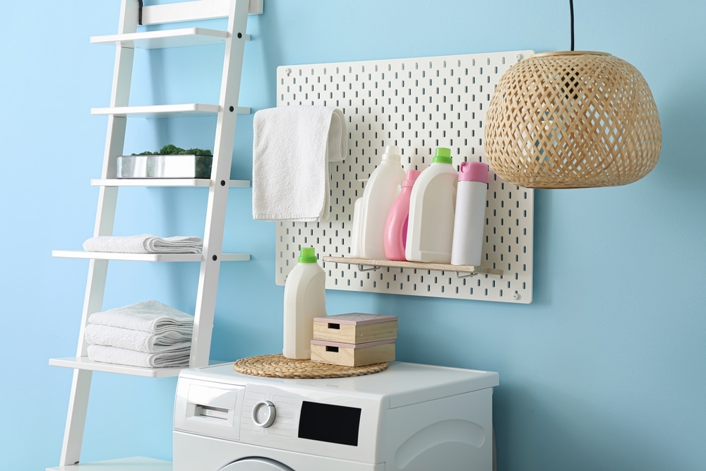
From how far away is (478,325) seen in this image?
214 centimetres

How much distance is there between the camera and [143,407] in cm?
271

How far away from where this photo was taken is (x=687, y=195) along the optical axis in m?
1.88

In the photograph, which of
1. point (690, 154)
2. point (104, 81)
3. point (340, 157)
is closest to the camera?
point (690, 154)

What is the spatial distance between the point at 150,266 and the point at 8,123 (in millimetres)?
824

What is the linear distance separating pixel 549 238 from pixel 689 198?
33cm

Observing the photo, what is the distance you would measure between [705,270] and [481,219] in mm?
502

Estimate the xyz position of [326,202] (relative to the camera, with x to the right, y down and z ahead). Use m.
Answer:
(-0.07, -0.09, 2.24)

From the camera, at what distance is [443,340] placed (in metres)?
2.19

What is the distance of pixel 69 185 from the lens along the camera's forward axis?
2854 mm

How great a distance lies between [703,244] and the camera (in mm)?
1861

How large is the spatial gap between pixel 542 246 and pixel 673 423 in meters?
0.49

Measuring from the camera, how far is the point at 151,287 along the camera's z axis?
2689 mm

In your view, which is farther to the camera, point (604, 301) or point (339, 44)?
point (339, 44)

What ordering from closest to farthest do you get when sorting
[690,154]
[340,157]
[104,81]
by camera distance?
[690,154] → [340,157] → [104,81]

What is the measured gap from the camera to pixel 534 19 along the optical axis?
2045 mm

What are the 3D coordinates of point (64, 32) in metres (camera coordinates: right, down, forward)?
(-0.96, -0.67, 2.86)

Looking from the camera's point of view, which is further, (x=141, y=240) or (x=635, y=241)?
(x=141, y=240)

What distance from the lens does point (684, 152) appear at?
1.88m

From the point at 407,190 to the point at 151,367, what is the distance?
0.83 meters

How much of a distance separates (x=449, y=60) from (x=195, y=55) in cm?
85

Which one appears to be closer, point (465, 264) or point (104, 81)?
point (465, 264)

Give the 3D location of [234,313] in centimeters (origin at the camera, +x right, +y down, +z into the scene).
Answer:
(-35, 23, 254)
